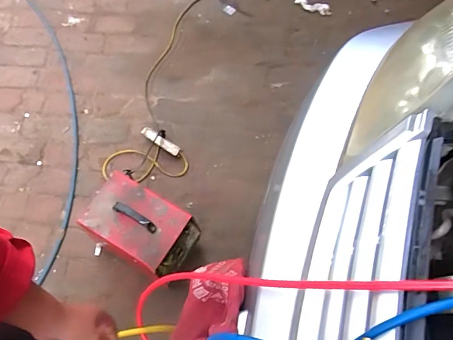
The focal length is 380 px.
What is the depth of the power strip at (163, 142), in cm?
158.1
